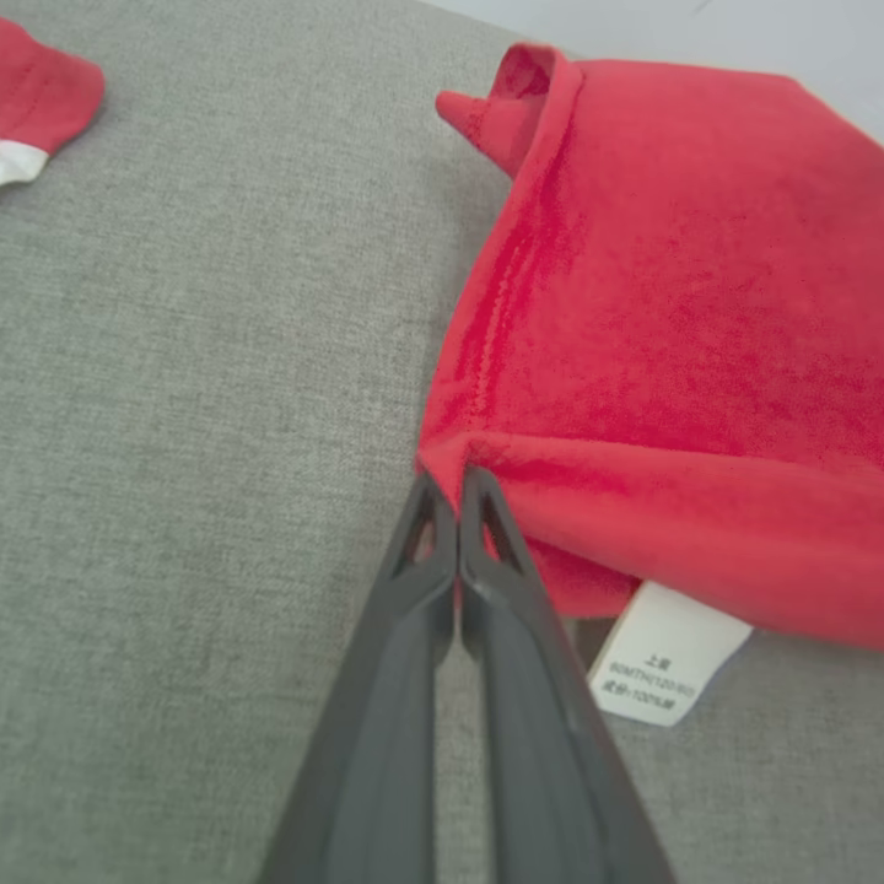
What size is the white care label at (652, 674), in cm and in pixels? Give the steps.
True size ~ 3.1 cm
Opposite edges: (623, 717), (701, 602)
Apparent size = sqrt((701 - 623)**2 + (717 - 602)**2) = 139 px
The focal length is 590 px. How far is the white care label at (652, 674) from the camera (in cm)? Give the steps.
Distance from the camera = focal length * true size / apparent size = 590 * 3.1 / 139 = 13.2 cm
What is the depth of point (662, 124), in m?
0.154
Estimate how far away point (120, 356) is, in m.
0.137
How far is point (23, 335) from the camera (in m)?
0.133
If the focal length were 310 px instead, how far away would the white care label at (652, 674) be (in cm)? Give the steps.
Distance from the camera = focal length * true size / apparent size = 310 * 3.1 / 139 = 6.9 cm
